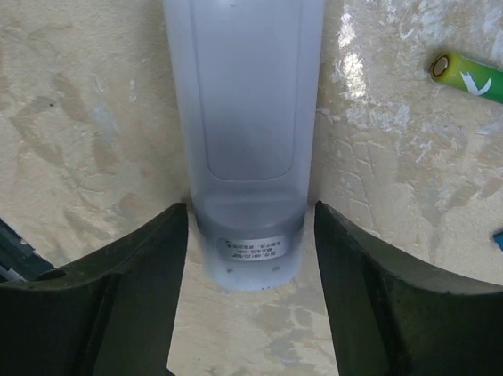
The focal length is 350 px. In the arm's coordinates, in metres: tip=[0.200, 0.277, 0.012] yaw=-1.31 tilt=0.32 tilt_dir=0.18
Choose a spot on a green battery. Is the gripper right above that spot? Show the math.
Green battery: at (455, 71)
Where the gripper would land: (250, 210)
Gap right in the picture ~ 0.065 m
Gap up in the picture ~ 0.062 m
Picture right, in the arm's axes = (cos(yaw), sin(yaw)) = (cos(-1.31), sin(-1.31)) = (0.258, -0.966)
Picture up, in the arm's axes = (-sin(yaw), cos(yaw)) = (0.966, 0.258)
Move = gap right * picture right + gap up * picture up = 0.065 * (0.258, -0.966) + 0.062 * (0.966, 0.258) = (0.077, -0.047) m
Target = tip + move = (0.200, 0.277) + (0.077, -0.047) = (0.277, 0.230) m
Distance to move = sqrt(0.077**2 + (-0.047)**2) = 0.090 m
Lined up (within 0.02 m)? 0.090 >= 0.02, so no
